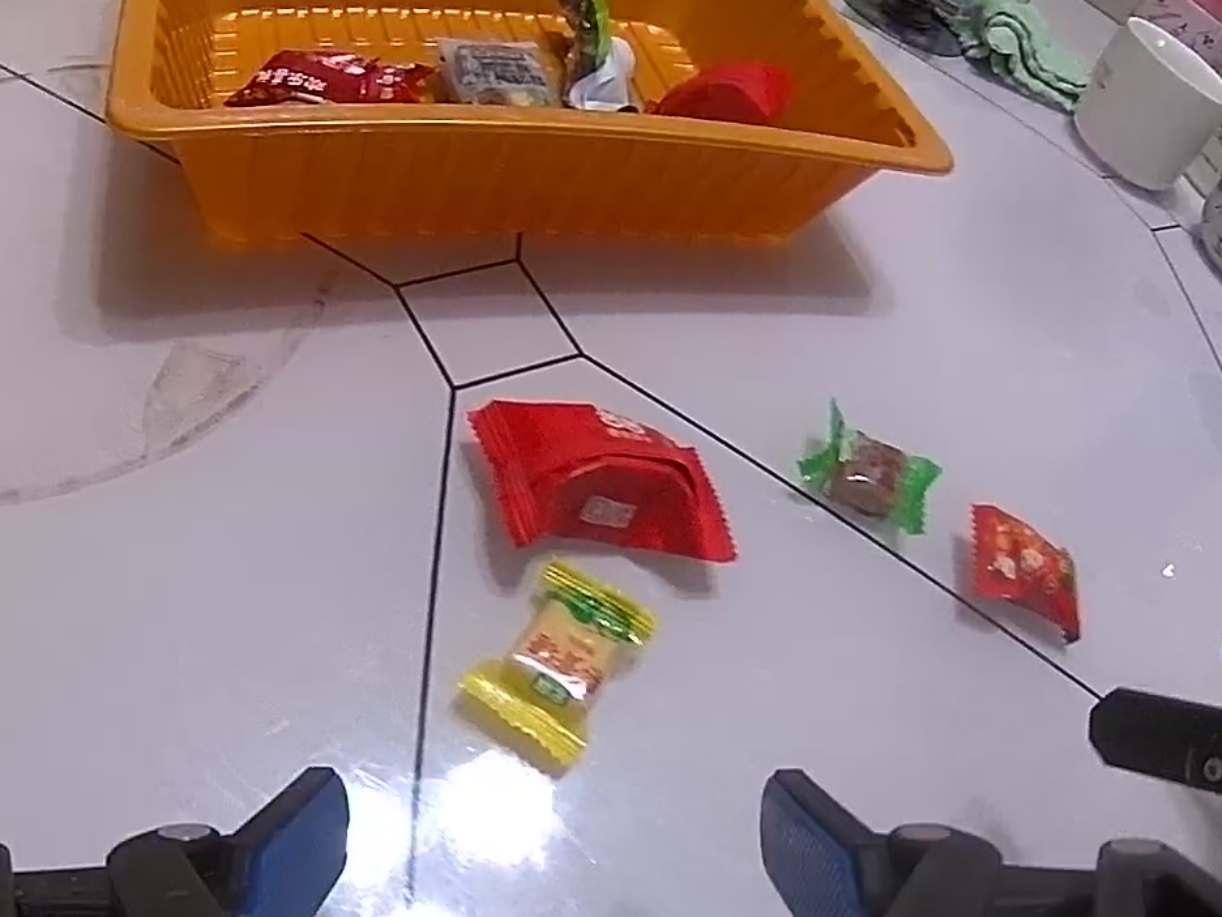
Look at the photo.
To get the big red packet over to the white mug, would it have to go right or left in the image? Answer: Right.
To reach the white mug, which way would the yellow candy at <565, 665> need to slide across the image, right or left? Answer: Right.
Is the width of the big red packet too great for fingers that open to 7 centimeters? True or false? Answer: False.
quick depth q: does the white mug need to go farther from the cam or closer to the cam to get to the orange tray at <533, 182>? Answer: Closer.
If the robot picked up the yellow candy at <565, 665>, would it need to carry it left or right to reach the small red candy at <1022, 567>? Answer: Right.
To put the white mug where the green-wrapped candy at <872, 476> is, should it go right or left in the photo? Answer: Left.
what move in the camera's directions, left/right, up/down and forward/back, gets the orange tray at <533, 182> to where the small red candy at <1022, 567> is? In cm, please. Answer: 15.2 centimeters to the right, then 12.1 centimeters down, then 1.2 centimeters back.
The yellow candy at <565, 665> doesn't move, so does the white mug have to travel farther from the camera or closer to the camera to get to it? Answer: Closer.
